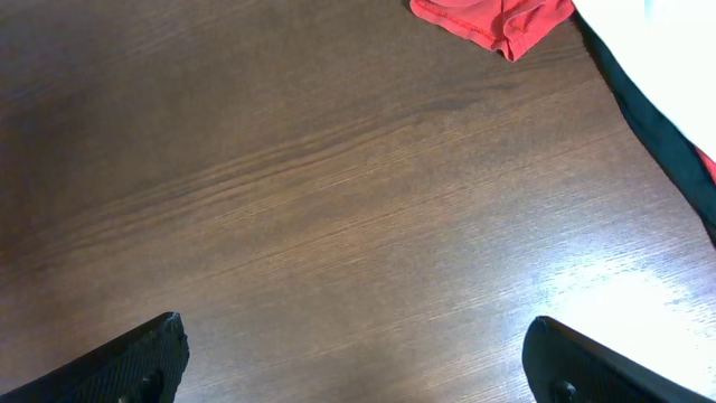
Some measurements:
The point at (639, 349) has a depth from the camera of 33.1 centimeters.
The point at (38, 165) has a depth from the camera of 38.7 centimeters.
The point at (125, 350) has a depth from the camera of 7.1 centimeters.
